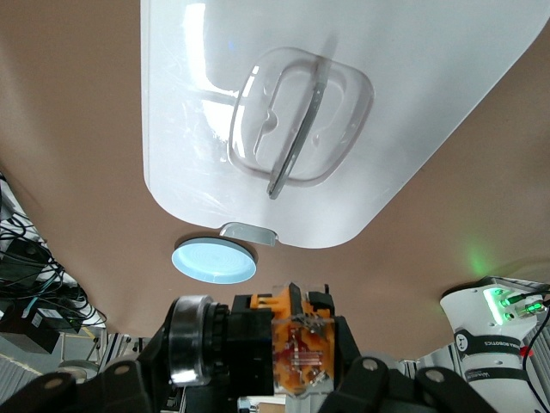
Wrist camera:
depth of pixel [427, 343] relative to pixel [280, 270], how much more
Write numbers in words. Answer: Thirty-six centimetres.
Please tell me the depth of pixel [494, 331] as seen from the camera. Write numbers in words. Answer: Seventy centimetres.
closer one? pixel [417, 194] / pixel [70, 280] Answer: Pixel [417, 194].
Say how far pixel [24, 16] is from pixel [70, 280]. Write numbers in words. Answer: Seventy-four centimetres.
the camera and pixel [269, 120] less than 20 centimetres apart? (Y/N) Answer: N.
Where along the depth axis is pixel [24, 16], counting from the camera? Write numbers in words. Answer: Thirty-five centimetres.
